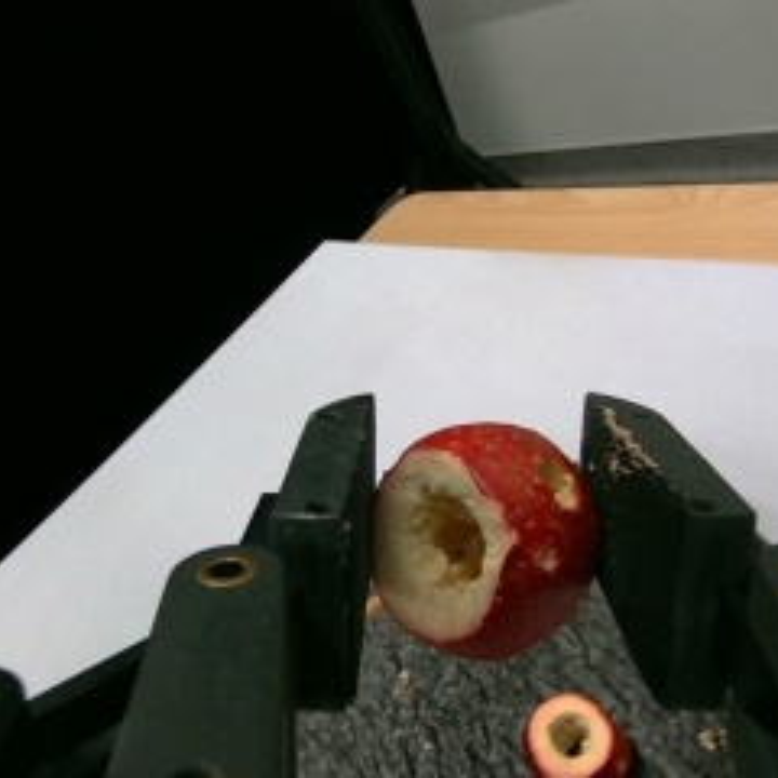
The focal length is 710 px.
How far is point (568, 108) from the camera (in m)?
1.612
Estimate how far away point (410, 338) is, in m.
0.442
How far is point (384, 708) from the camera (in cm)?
26.1
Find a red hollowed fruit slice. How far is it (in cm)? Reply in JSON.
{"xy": [575, 747], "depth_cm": 20.8}
